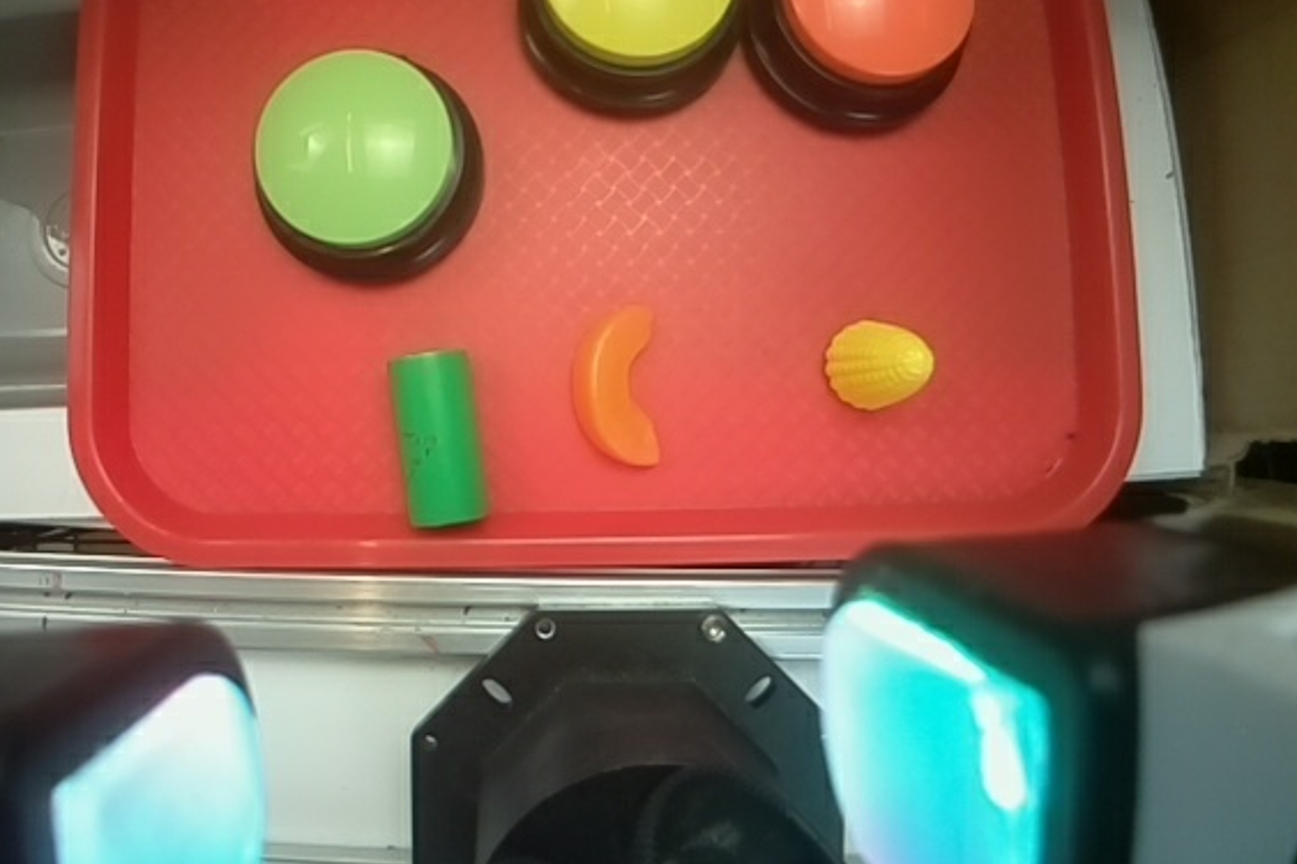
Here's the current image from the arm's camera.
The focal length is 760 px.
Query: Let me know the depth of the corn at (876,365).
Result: 26.6 centimeters, roughly.
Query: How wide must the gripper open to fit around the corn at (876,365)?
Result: About 3.8 centimeters across.
